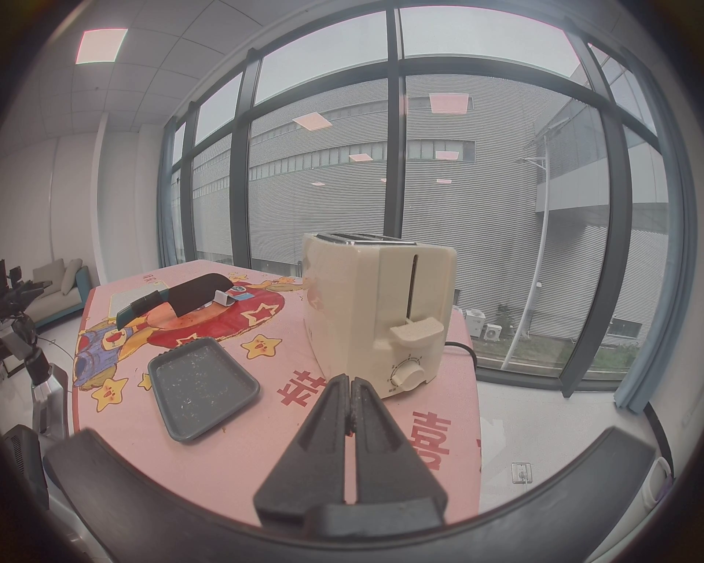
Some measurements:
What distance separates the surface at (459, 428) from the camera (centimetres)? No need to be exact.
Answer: Approx. 14 cm
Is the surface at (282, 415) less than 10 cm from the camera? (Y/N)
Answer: N
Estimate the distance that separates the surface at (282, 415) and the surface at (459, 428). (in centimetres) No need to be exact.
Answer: Approx. 18 cm
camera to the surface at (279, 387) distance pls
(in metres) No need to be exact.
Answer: Approx. 0.19 m
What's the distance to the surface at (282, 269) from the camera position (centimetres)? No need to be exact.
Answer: Approx. 165 cm
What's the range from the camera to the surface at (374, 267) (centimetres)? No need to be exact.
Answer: Approx. 14 cm
